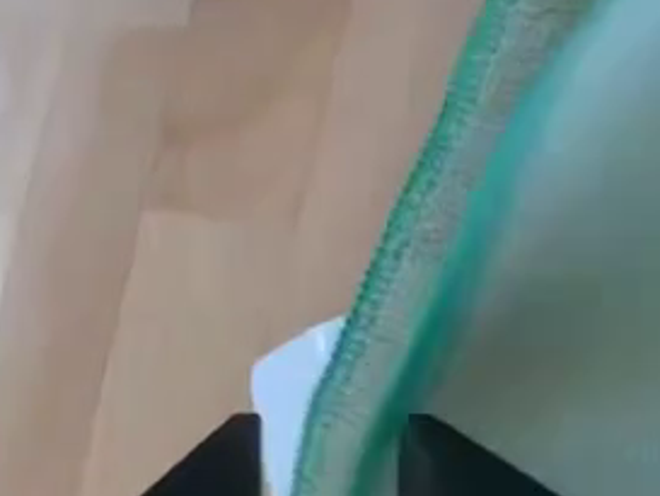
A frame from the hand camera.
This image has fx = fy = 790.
### For the surface at 76,42 and the surface at 184,315, which is farther from the camera?
The surface at 76,42

### I want to know how far the surface at 450,293 is from the surface at 112,325.
94 mm

### how far away is the surface at 257,422 from the camera in this shot
101 mm

### Which one is farther, camera-wise: the surface at 450,293 or the surface at 112,325?
The surface at 112,325

